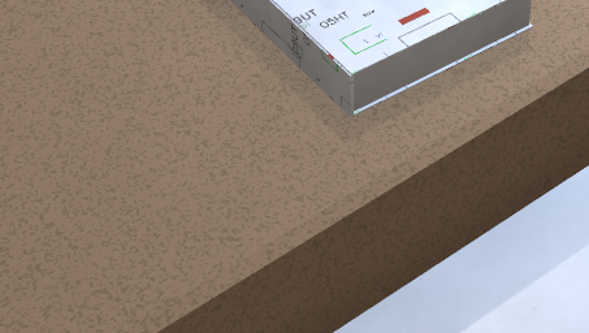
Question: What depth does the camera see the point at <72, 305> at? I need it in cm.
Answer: 74.6 cm

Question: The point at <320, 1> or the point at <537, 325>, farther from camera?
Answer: The point at <320, 1>

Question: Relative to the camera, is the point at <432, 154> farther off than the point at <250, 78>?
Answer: No

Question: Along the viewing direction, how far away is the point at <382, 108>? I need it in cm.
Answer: 83.6 cm

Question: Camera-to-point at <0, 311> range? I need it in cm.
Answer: 74.5 cm

